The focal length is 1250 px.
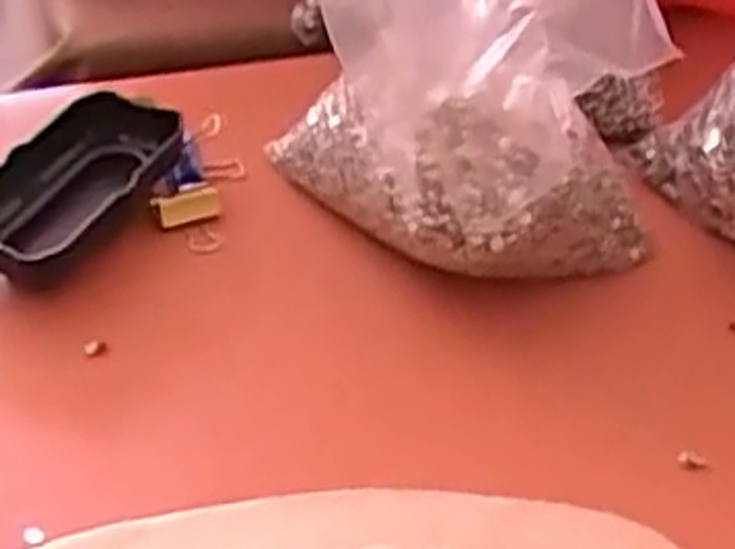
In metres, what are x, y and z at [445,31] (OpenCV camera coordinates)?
(0.030, -0.092, 0.481)

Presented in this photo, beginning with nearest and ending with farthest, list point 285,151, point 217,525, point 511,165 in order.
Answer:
point 217,525 → point 511,165 → point 285,151

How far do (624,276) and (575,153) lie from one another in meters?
0.065

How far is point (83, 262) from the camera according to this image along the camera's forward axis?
50.4cm

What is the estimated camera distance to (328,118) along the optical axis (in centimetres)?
53.7

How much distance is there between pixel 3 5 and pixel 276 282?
0.395m

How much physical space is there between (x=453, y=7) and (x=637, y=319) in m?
0.142

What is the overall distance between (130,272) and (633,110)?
0.246 m

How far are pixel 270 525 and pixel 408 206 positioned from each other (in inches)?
5.22

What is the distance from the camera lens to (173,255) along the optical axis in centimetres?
53.0

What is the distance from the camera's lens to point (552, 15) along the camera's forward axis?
44.3cm

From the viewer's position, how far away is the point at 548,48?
0.440 m

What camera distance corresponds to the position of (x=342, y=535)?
398 millimetres

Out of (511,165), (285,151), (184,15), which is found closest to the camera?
(511,165)

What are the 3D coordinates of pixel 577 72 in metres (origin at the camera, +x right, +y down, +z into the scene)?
(0.077, -0.074, 0.467)

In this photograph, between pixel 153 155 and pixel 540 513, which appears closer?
pixel 540 513

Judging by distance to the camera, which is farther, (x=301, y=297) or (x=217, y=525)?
(x=301, y=297)

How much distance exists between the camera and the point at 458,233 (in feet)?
1.505

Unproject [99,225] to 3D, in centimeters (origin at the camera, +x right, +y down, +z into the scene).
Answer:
(-10.9, -2.0, 51.1)

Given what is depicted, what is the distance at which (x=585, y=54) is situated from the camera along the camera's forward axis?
462 mm

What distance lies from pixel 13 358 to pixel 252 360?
0.308ft

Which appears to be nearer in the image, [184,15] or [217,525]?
[217,525]

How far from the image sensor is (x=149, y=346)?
49.8cm
